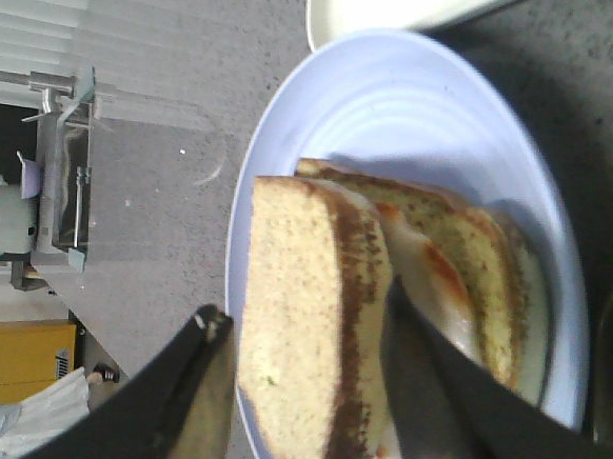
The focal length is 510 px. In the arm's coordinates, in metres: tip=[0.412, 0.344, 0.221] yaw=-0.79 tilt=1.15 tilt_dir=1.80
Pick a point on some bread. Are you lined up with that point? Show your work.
Bread: pixel (319, 264)
Where the gripper would land if lowered straight down: (470, 324)
Gap right in the image ≈ -0.025 m
Gap up in the image ≈ 0.018 m
Image right, in the arm's axes = (cos(yaw), sin(yaw)) = (cos(-0.79), sin(-0.79)) = (0.704, -0.710)
Image up, in the arm's axes = (-sin(yaw), cos(yaw)) = (0.710, 0.704)
Move = gap right · image right + gap up · image up = -0.025 · (0.704, -0.710) + 0.018 · (0.710, 0.704) = (-0.005, 0.030) m
Target = tip + move = (0.412, 0.344) + (-0.005, 0.030) = (0.407, 0.374) m
Distance to move = √((-0.005)² + 0.030²) = 0.030 m
Lined up (within 0.02 m)? 0.030 ≥ 0.02, so no
